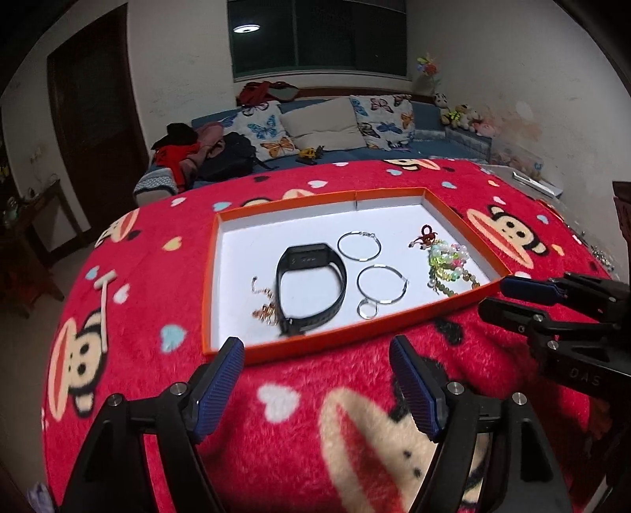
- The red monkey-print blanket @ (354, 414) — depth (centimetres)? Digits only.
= 14.9
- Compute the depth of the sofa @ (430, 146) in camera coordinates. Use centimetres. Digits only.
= 169.3
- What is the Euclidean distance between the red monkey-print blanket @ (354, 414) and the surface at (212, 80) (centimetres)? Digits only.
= 208.7
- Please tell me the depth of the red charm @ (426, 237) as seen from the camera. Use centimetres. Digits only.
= 27.3
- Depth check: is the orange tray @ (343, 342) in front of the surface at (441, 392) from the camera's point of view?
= no
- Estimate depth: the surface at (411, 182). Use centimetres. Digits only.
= 40.3
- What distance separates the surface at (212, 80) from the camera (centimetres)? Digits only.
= 126.8
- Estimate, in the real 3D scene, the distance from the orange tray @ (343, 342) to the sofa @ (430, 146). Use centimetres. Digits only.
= 212.5
